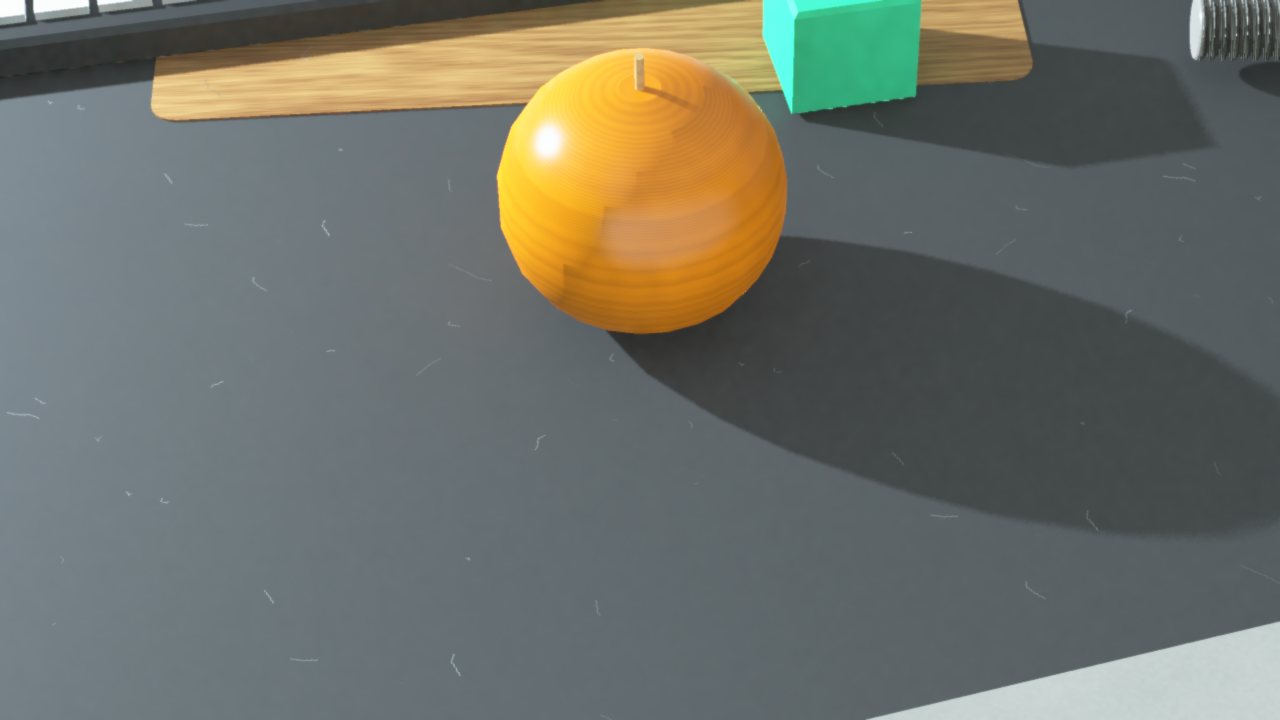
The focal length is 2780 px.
Between point (1052, 559) and the block at pixel (843, 50), the one that comes first in depth is point (1052, 559).
The range from the camera to point (708, 53) is 33.0in.
The direct distance between point (1052, 559) and the block at pixel (843, 50) works out to 7.2in.
From the viewpoint of this photo, point (887, 534) is 27.6in away.
Looking through the camera, point (68, 237) is about 31.0in away.
As far as I can tell, point (63, 581) is 27.4in from the camera.
